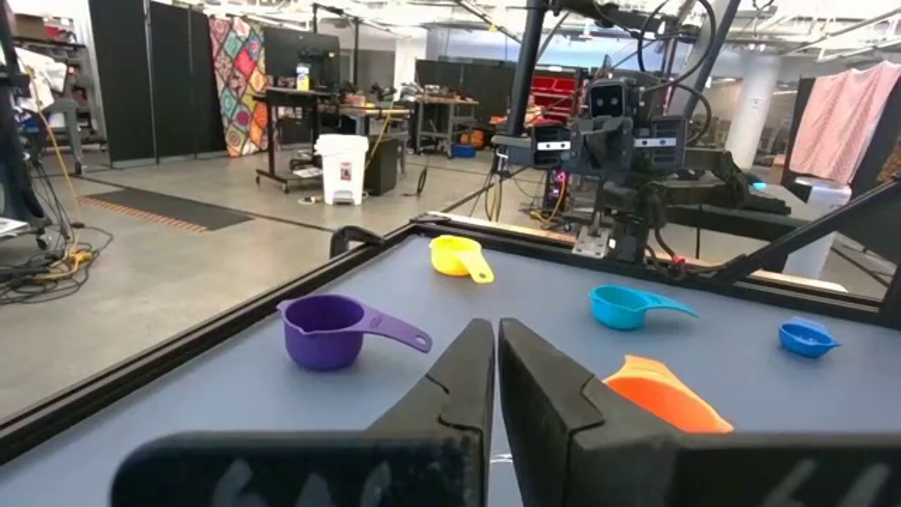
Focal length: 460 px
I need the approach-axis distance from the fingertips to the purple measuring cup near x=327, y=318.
31.0 centimeters.
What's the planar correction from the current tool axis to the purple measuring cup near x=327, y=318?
Left: 13.8 centimeters, down: 15.7 centimeters.
